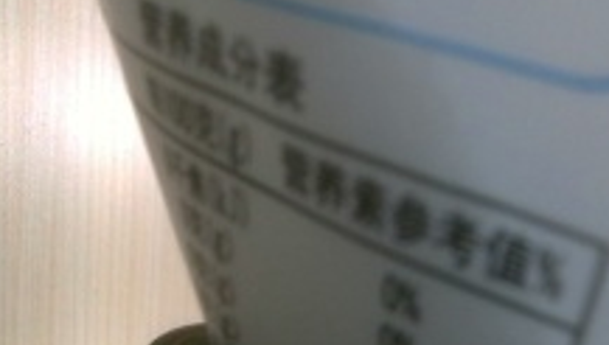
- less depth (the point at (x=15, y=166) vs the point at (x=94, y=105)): The point at (x=15, y=166)
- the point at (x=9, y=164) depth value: 19.4 cm
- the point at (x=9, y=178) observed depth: 19.5 cm
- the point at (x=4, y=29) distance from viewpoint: 18.9 cm
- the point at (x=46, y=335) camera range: 21.6 cm
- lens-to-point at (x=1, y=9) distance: 18.7 cm
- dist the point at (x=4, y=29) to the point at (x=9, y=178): 4.3 cm
